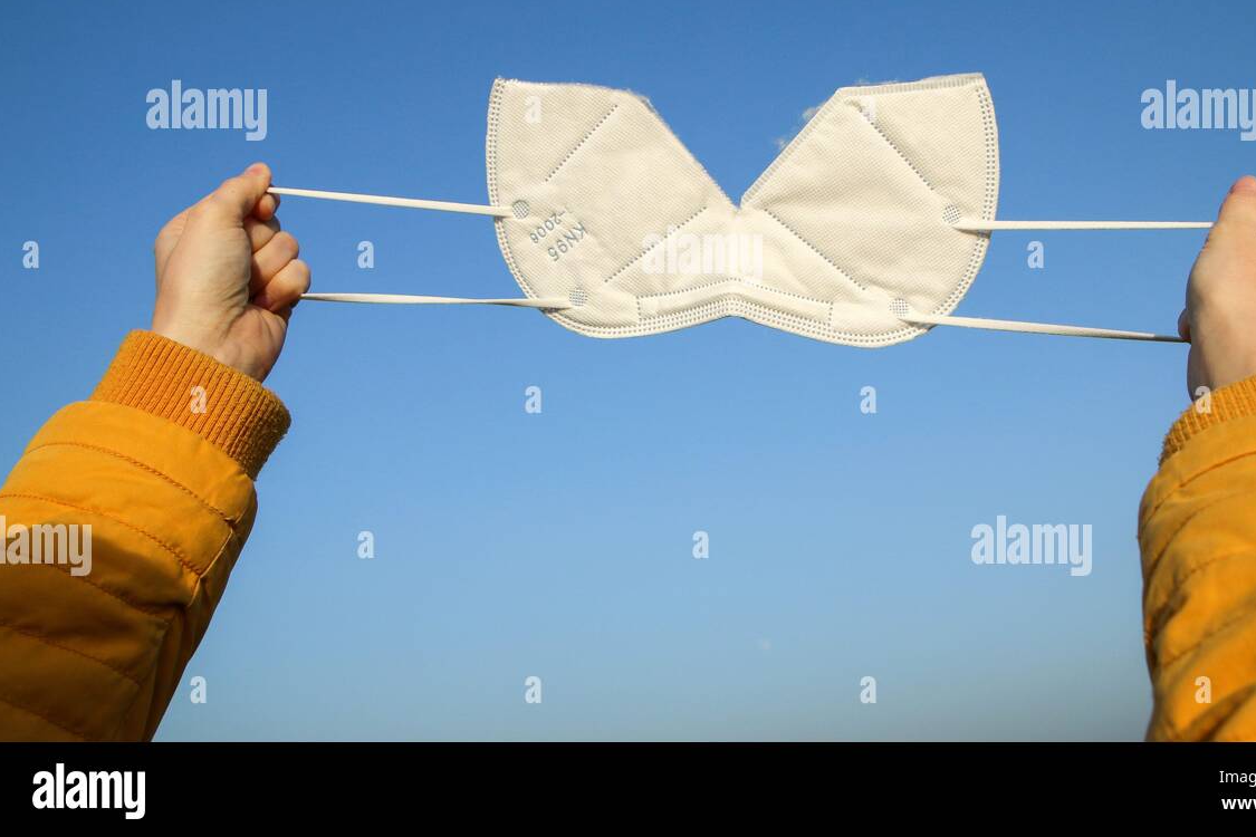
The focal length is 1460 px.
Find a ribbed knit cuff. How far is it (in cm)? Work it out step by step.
Position in the image: (179, 397)
Edge pixels: (113, 357), (281, 436)
Apparent size = sqrt((281 - 113)^2 + (436 - 357)^2) = 186 px
Physical size ≈ 8.0 cm
Distance from the camera = focal length * physical size / apparent size = 1460 * 8.0 / 186 = 62.8 cm
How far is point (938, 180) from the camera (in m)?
0.843
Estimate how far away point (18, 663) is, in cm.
52.2
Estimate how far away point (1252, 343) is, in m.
0.664
